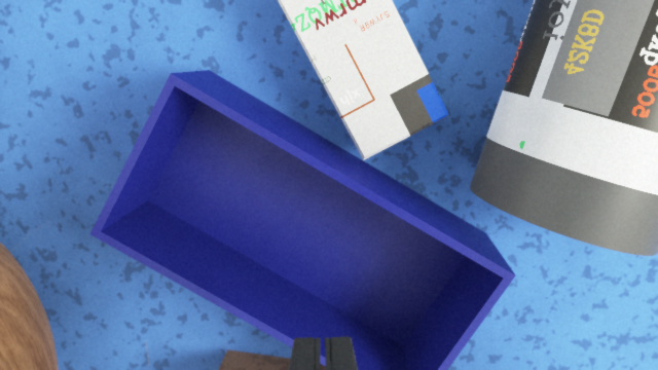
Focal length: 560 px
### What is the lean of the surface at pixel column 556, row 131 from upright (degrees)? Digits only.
51

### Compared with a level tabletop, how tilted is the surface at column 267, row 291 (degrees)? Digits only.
90

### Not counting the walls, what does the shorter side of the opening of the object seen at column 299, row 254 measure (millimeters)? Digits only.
45

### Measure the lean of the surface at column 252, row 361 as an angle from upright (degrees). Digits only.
0

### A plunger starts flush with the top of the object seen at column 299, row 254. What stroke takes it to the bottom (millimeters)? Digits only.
34

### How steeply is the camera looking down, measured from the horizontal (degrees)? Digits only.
77

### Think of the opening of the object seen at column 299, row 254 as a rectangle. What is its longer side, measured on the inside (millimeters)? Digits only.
99

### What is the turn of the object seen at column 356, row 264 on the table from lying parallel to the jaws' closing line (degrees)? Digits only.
31

